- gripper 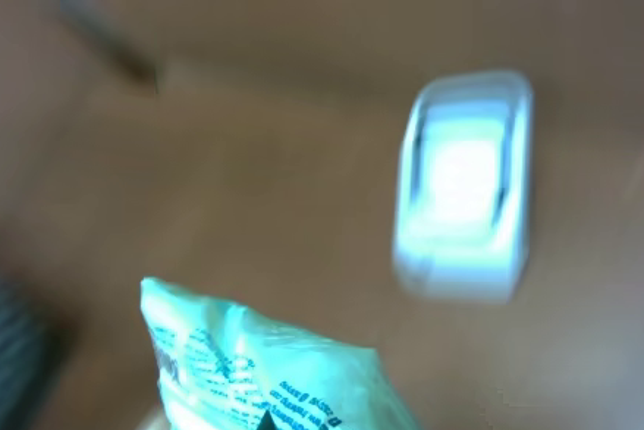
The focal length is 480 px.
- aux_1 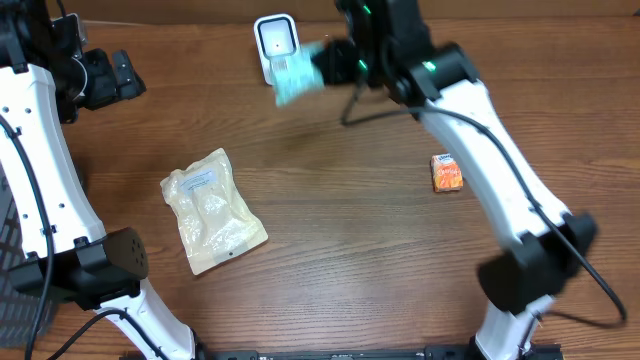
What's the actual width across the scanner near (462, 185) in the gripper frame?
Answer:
97 mm
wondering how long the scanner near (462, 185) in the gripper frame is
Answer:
195 mm
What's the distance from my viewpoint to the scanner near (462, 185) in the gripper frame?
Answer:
347 mm
